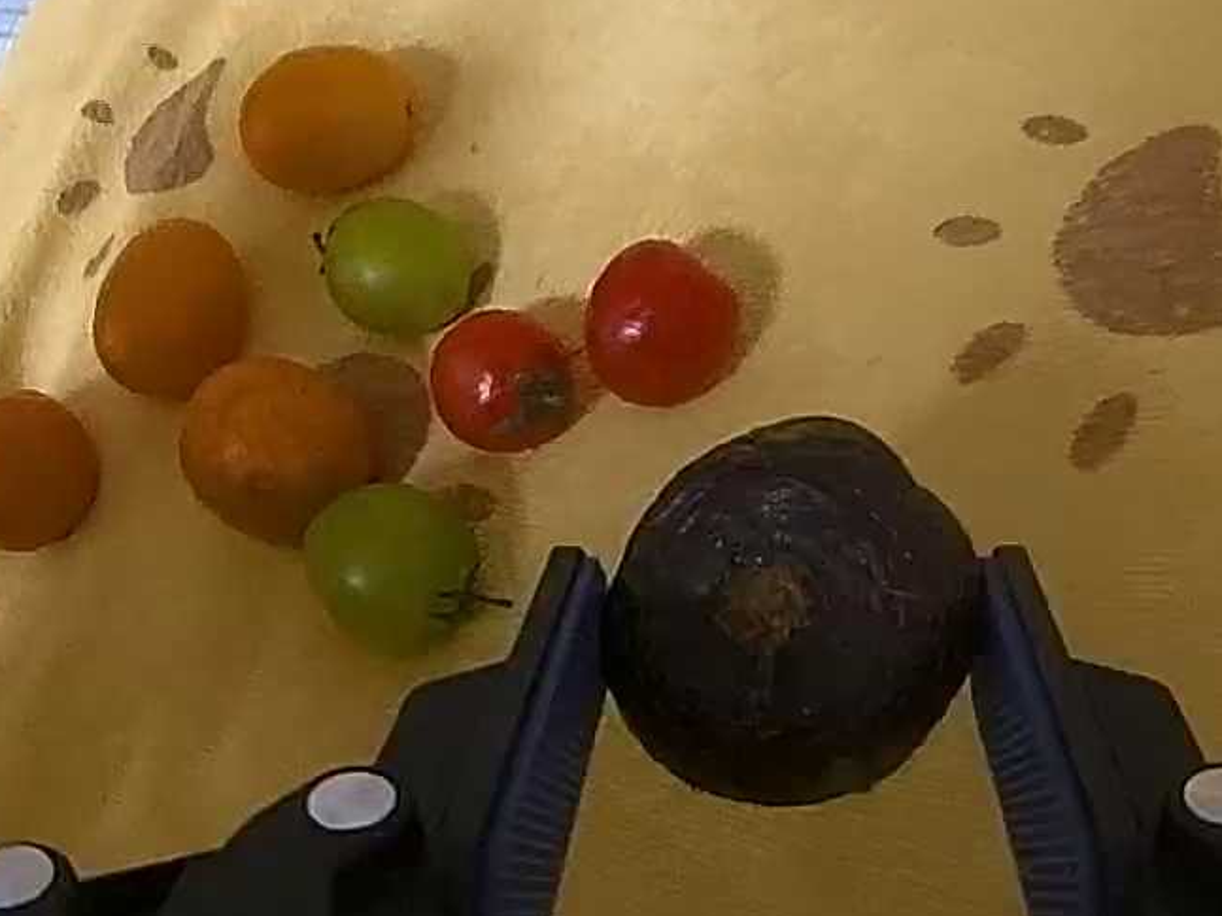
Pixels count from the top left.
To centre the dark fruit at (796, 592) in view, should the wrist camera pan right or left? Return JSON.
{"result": "right"}

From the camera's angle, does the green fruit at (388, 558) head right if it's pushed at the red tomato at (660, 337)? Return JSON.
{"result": "yes"}

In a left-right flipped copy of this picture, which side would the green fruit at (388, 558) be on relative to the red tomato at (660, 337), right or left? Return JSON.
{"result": "right"}

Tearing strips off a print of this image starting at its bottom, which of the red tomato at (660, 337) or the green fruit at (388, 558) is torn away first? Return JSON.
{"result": "the green fruit"}

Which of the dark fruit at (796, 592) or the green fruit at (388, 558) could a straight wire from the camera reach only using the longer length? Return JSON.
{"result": "the green fruit"}

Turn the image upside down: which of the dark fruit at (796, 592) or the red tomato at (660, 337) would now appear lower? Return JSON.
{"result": "the red tomato"}

